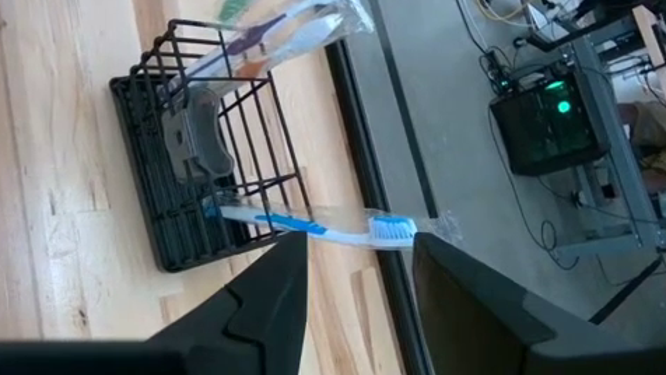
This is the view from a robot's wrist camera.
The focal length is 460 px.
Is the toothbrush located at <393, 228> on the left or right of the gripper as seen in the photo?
Right

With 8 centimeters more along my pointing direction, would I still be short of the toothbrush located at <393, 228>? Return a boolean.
True

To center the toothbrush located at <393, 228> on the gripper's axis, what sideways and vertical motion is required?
3.1 centimeters to the right and 6.3 centimeters down

